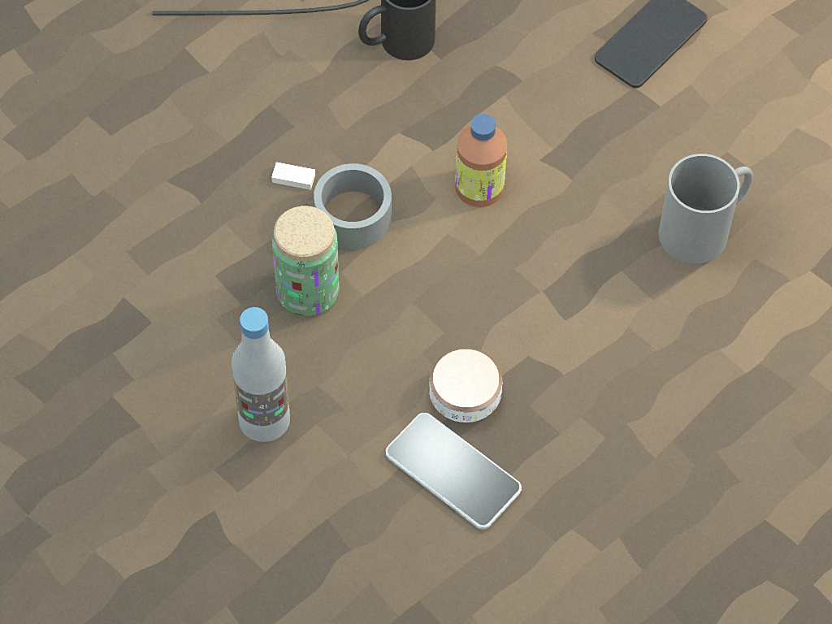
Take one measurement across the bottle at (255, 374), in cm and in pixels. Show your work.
Real span ≈ 5.8 cm
Edges: (233, 377), (285, 371)
Span in the image = √((285 - 233)² + (377 - 371)²) = 52 px
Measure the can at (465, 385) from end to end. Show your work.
Real span ≈ 8.9 cm
Edges: (465, 348), (465, 422)
Span in the image = 422 - 348 = 74 px
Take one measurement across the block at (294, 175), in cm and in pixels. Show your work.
Real span ≈ 5.1 cm
Edges: (273, 172), (313, 179)
Span in the image = √((313 - 273)² + (179 - 172)²) = 41 px
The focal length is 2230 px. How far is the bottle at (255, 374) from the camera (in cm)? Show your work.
Distance = focal length · real span / span in the image = 2230 · 5.8 / 52 = 248.7 cm
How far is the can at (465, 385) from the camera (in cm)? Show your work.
Distance = focal length · real span / span in the image = 2230 · 8.9 / 74 = 268.2 cm
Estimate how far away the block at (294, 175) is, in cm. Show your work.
Distance = focal length · real span / span in the image = 2230 · 5.1 / 41 = 277.4 cm
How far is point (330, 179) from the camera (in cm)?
272.2
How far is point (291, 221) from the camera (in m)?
2.582
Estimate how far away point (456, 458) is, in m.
2.571
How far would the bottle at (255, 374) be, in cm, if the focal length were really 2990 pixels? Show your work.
Distance = focal length · real span / span in the image = 2990 · 5.8 / 52 = 333.5 cm
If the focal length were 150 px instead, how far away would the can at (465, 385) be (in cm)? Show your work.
Distance = focal length · real span / span in the image = 150 · 8.9 / 74 = 18.0 cm
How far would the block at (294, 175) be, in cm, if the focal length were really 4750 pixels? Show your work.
Distance = focal length · real span / span in the image = 4750 · 5.1 / 41 = 590.9 cm
